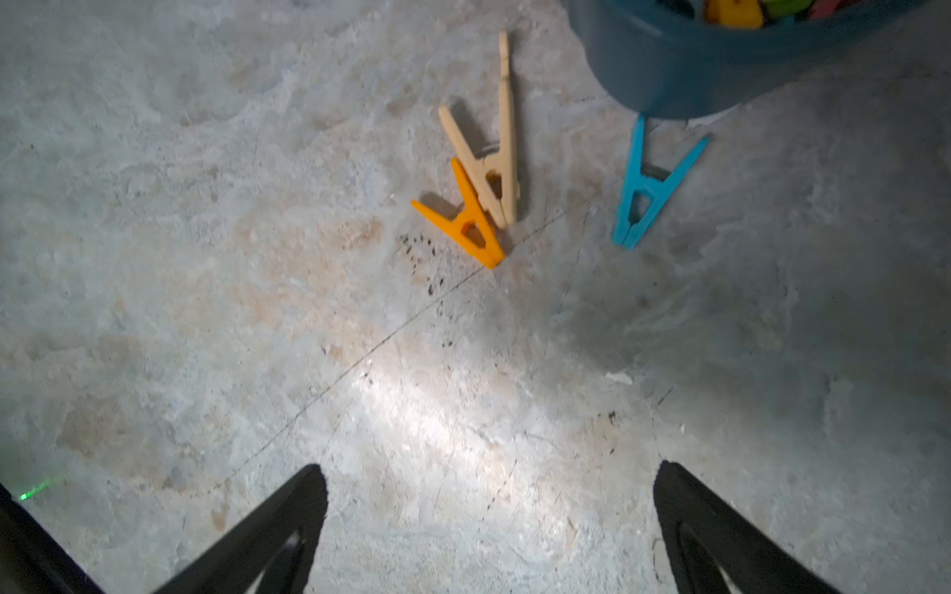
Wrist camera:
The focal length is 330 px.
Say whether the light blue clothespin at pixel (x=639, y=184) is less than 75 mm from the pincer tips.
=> Nope
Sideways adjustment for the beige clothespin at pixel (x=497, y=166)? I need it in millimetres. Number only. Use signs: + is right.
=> +6
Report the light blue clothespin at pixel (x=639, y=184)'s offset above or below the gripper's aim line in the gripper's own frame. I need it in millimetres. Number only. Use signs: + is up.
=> +64
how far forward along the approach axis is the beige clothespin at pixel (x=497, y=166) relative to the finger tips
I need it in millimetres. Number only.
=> 90
